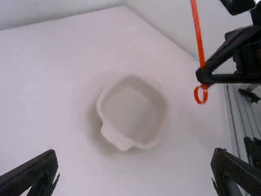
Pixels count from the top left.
the bowl @ <132, 112> depth from viewpoint (cm) = 38
